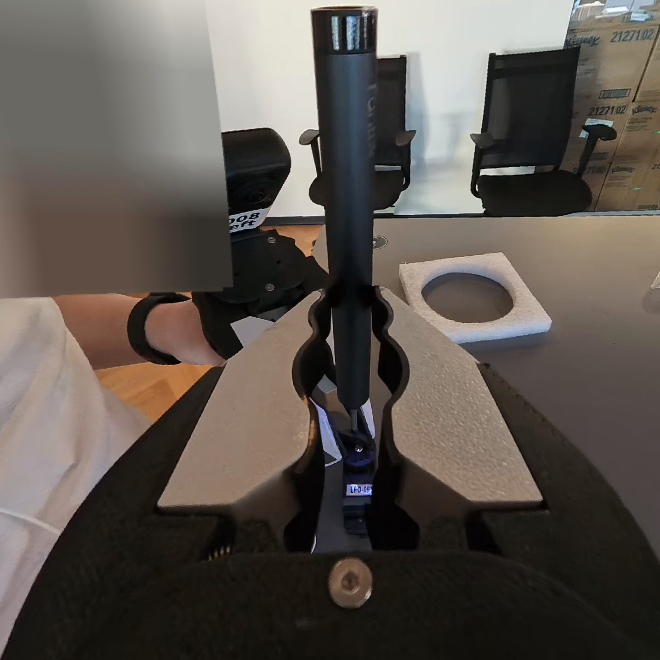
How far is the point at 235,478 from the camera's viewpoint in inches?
2.75

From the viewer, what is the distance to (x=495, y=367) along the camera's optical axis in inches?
11.93

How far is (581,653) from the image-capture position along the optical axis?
42 mm

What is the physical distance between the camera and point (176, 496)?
0.222ft

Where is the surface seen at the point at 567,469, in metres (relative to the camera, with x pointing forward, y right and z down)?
(0.066, 0.044, 0.026)

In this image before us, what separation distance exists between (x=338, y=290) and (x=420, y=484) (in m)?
0.079

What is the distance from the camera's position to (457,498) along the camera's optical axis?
0.063 m

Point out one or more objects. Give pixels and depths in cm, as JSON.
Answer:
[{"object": "servo", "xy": [359, 493], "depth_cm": 21.4}, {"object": "horn", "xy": [359, 451], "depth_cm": 22.2}, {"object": "black pen-shaped electric screwdriver", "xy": [348, 178], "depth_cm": 10.3}]

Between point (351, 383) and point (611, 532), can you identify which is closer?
point (611, 532)

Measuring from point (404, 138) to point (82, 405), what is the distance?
2.023 m

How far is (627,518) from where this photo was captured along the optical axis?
0.193 feet

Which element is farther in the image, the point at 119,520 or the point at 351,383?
the point at 351,383

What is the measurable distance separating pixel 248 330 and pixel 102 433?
0.352 ft

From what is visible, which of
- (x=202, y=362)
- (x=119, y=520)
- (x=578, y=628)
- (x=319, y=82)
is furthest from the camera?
(x=202, y=362)

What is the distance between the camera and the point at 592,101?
199.6 cm

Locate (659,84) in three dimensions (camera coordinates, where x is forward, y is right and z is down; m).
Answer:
(1.884, 1.806, -1.343)

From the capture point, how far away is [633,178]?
7.299 ft

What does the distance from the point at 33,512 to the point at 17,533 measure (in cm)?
1.0
